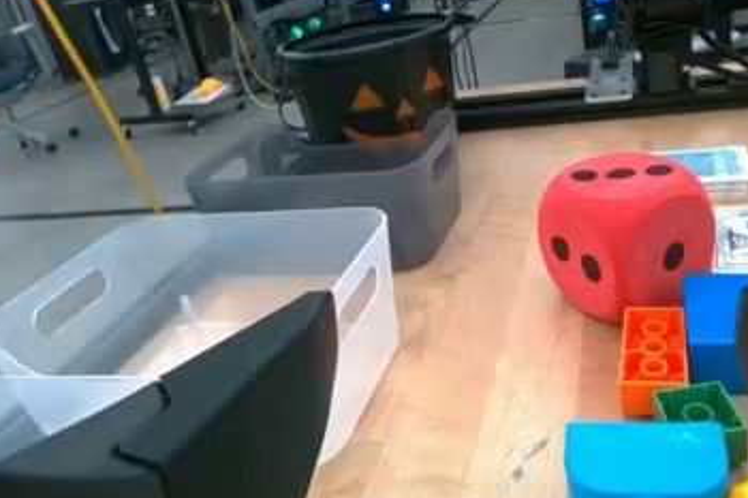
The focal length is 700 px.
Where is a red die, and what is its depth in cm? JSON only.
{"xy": [625, 212], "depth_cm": 36.6}
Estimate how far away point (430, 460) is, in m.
0.332
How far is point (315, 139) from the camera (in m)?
0.627
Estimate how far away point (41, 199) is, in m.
3.423
